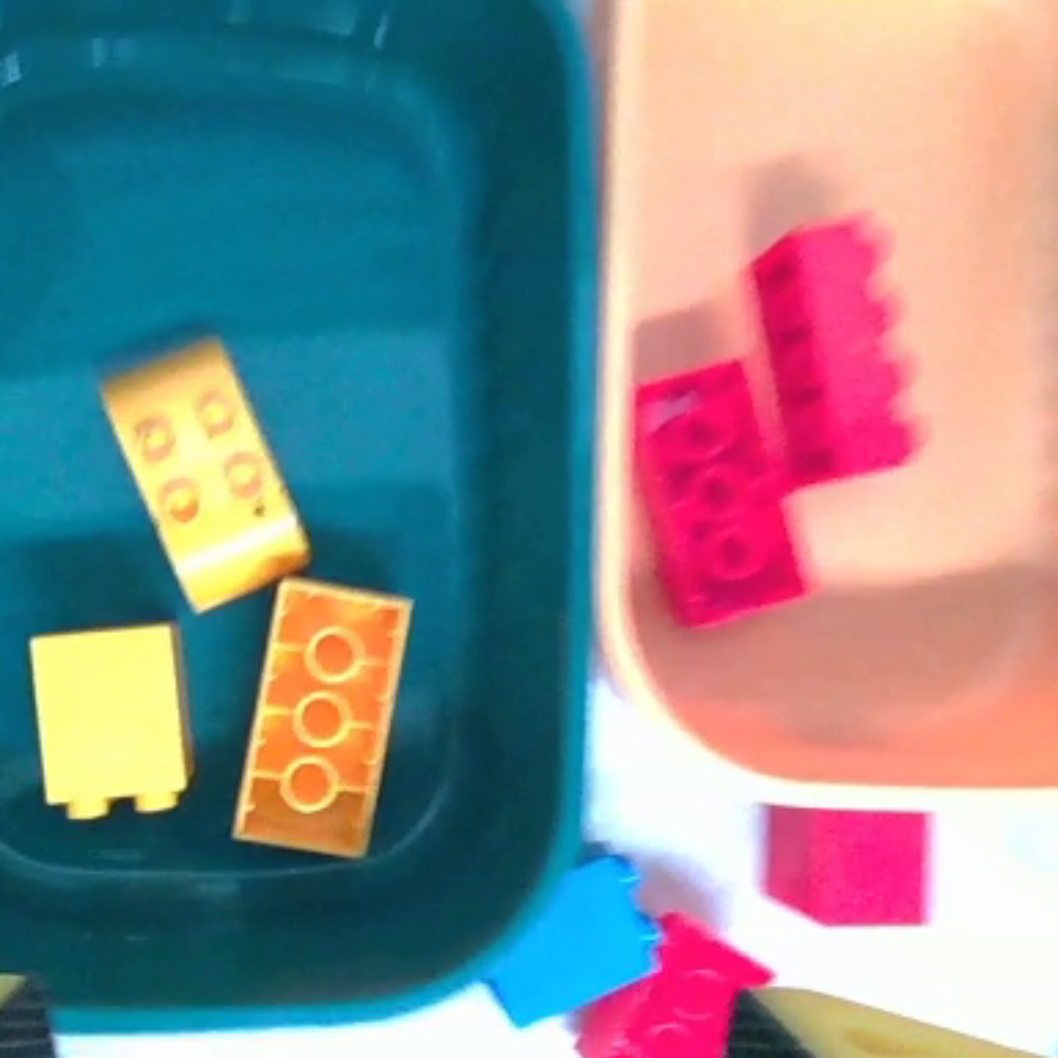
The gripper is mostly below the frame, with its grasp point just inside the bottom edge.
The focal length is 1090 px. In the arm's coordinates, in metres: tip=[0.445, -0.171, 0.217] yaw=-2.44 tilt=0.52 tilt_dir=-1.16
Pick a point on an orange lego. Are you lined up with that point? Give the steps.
Orange lego: pixel (322, 721)
Going straight down, the gripper lands at: (272, 812)
Offset right in the picture ≈ 0.012 m
Offset up in the picture ≈ 0.022 m
Picture right, in the arm's axes = (cos(yaw), sin(yaw)) = (cos(-2.44), sin(-2.44)) = (-0.764, -0.645)
Picture up, in the arm's axes = (-sin(yaw), cos(yaw)) = (0.645, -0.764)
Move = offset right × picture right + offset up × picture up = 0.012 × (-0.764, -0.645) + 0.022 × (0.645, -0.764) = (0.005, -0.025) m
Goal = tip + move = (0.445, -0.171) + (0.005, -0.025) = (0.450, -0.196) m
Distance to move = √(0.005² + (-0.025)²) = 0.025 m
Lined up (within 0.02 m)? 0.025 ≥ 0.02, so no
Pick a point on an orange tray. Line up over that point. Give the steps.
Orange tray: pixel (1031, 616)
Going straight down, the gripper lands at: (272, 812)
Offset right in the picture ≈ 0.214 m
Offset up in the picture ≈ 0.052 m
Picture right, in the arm's axes = (cos(yaw), sin(yaw)) = (cos(-2.44), sin(-2.44)) = (-0.764, -0.645)
Picture up, in the arm's axes = (-sin(yaw), cos(yaw)) = (0.645, -0.764)
Move = offset right × picture right + offset up × picture up = 0.214 × (-0.764, -0.645) + 0.052 × (0.645, -0.764) = (-0.130, -0.178) m
Goal = tip + move = (0.445, -0.171) + (-0.130, -0.178) = (0.315, -0.349) m
Distance to move = √((-0.130)² + (-0.178)²) = 0.220 m
Lined up already (within 0.02 m)? 0.220 ≥ 0.02, so no
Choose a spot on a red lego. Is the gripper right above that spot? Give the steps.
Red lego: pixel (707, 474)
Going straight down, the gripper lands at: (272, 812)
Offset right in the picture ≈ 0.109 m
Offset up in the picture ≈ 0.086 m
Picture right, in the arm's axes = (cos(yaw), sin(yaw)) = (cos(-2.44), sin(-2.44)) = (-0.764, -0.645)
Picture up, in the arm's axes = (-sin(yaw), cos(yaw)) = (0.645, -0.764)
Move = offset right × picture right + offset up × picture up = 0.109 × (-0.764, -0.645) + 0.086 × (0.645, -0.764) = (-0.028, -0.136) m
Goal = tip + move = (0.445, -0.171) + (-0.028, -0.136) = (0.417, -0.307) m
Distance to move = √((-0.028)² + (-0.136)²) = 0.139 m
Lined up (within 0.02 m)? 0.139 ≥ 0.02, so no
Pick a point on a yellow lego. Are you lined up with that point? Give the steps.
Yellow lego: pixel (207, 474)
Going straight down, the gripper lands at: (272, 812)
Offset right in the picture ≈ -0.017 m
Offset up in the picture ≈ 0.082 m
Picture right, in the arm's axes = (cos(yaw), sin(yaw)) = (cos(-2.44), sin(-2.44)) = (-0.764, -0.645)
Picture up, in the arm's axes = (-sin(yaw), cos(yaw)) = (0.645, -0.764)
Move = offset right × picture right + offset up × picture up = -0.017 × (-0.764, -0.645) + 0.082 × (0.645, -0.764) = (0.066, -0.052) m
Goal = tip + move = (0.445, -0.171) + (0.066, -0.052) = (0.511, -0.223) m
Distance to move = √(0.066² + (-0.052)²) = 0.084 m
Lined up (within 0.02 m)? 0.084 ≥ 0.02, so no
